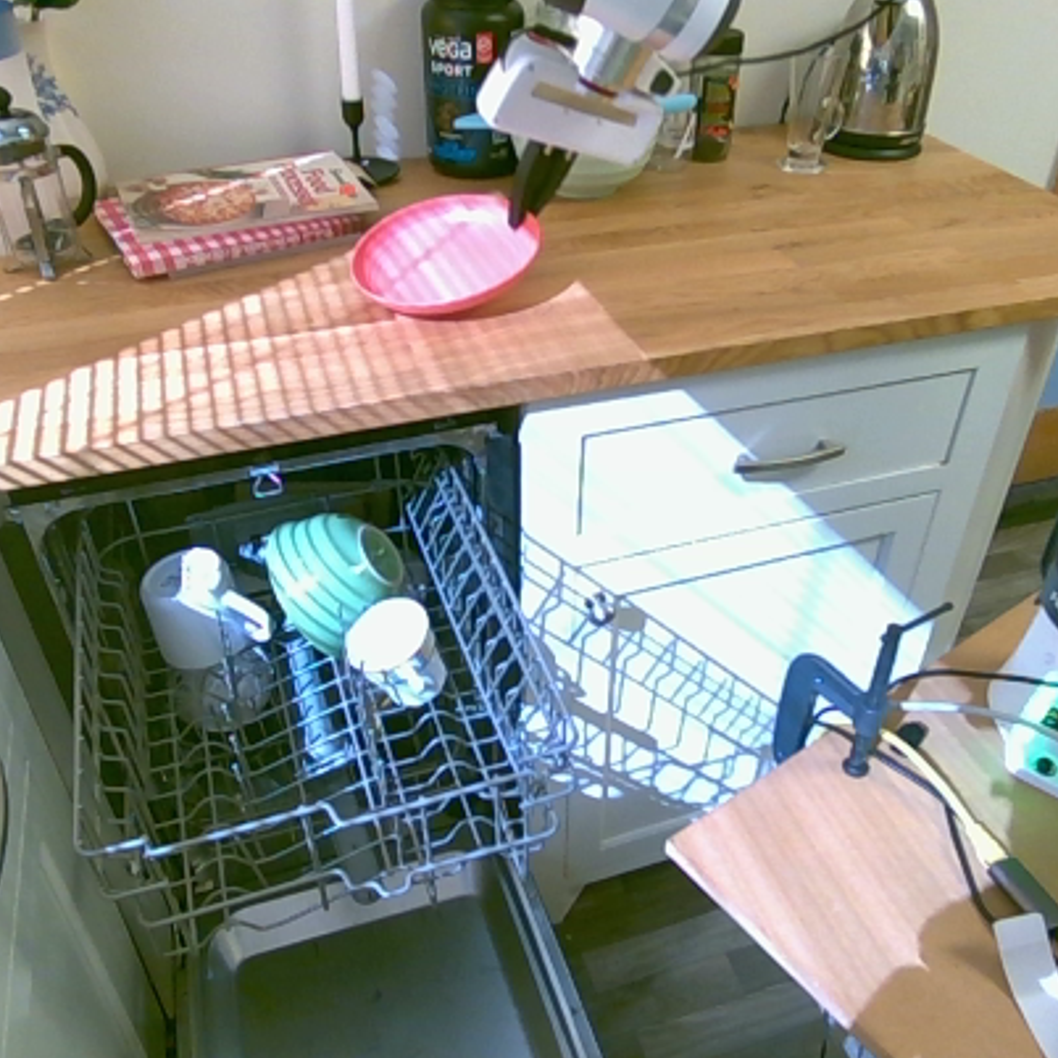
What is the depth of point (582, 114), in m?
0.995
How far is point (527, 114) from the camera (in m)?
0.964
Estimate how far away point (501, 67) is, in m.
0.933
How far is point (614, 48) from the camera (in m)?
0.932
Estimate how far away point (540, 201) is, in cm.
105.7
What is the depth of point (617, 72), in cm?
94.8
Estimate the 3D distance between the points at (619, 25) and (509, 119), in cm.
14.8
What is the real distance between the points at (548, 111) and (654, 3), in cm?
17.1
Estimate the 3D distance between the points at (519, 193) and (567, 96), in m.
0.110
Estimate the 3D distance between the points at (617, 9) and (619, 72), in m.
0.123
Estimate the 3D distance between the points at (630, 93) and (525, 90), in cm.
11.4
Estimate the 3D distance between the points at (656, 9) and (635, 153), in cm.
23.7
